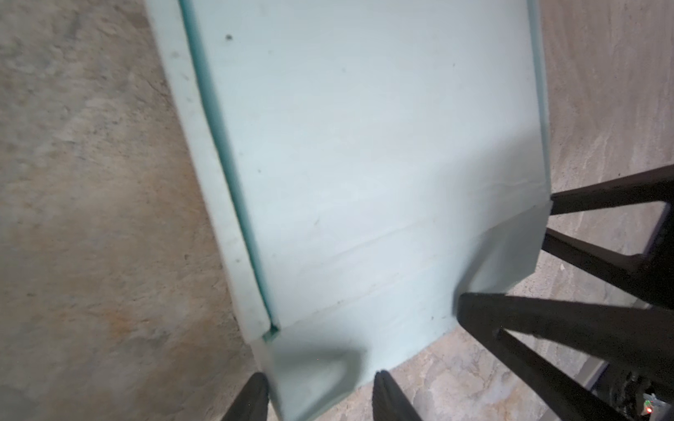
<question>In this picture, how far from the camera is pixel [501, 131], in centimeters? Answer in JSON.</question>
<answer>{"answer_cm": 12.3}</answer>
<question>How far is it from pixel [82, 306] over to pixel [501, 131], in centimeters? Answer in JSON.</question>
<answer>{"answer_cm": 16.7}</answer>
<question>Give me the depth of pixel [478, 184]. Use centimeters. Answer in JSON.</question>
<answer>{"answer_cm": 11.6}</answer>
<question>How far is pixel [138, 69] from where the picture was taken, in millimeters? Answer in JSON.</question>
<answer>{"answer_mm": 92}</answer>
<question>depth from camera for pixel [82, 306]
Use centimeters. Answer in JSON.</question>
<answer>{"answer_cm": 8.2}</answer>
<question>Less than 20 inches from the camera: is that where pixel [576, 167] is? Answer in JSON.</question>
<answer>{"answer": true}</answer>
